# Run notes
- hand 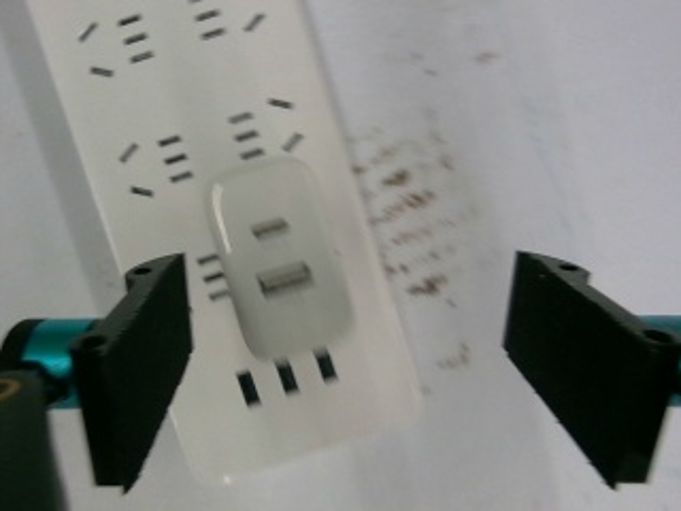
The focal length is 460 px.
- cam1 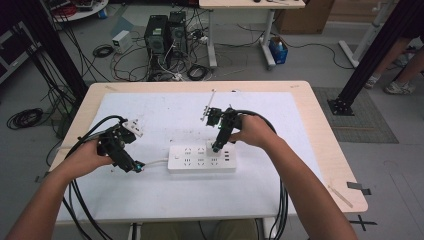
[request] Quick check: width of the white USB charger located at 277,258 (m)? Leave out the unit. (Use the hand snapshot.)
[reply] 0.039
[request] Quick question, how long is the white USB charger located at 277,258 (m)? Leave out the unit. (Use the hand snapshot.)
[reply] 0.065
